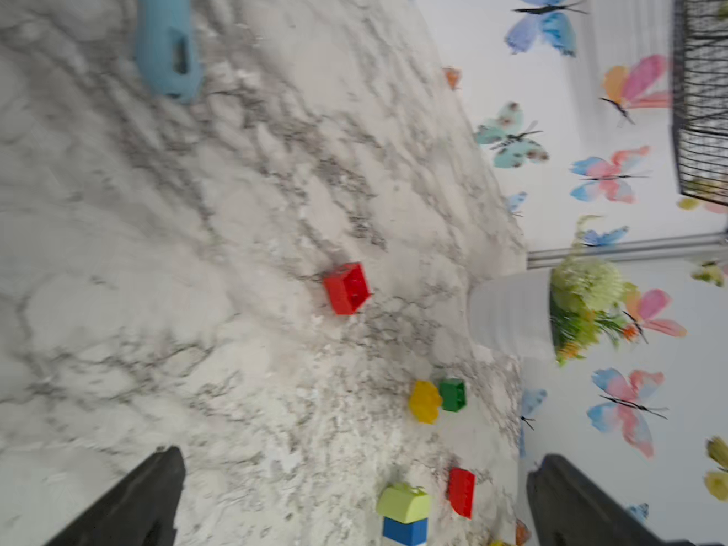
1. Looking at this photo, what's the depth of the small green brick at <405, 503>? In mm, please.
339 millimetres
2. Left or right: where is the small green brick at <405, 503> relative to the jaws?
Right
